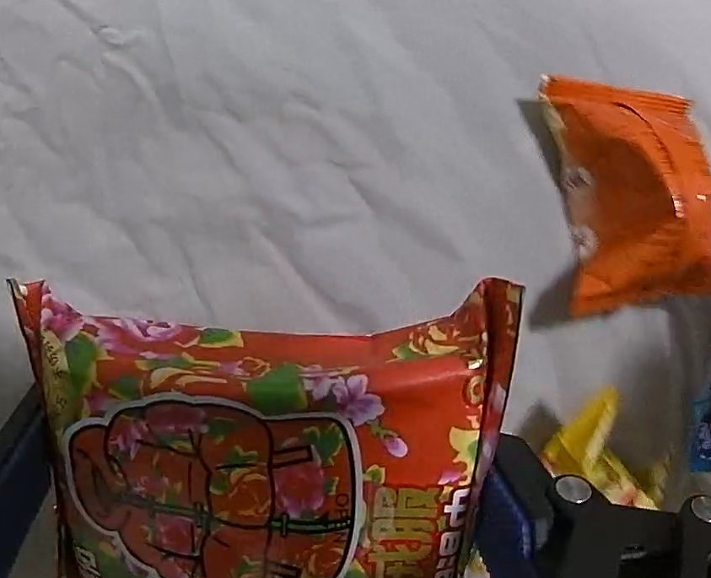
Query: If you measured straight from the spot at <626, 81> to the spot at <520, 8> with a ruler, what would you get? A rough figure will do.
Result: 6 cm
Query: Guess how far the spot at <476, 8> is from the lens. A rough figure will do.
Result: 17 cm
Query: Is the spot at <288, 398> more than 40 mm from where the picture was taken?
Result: yes
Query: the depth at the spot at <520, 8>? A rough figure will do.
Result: 18 cm
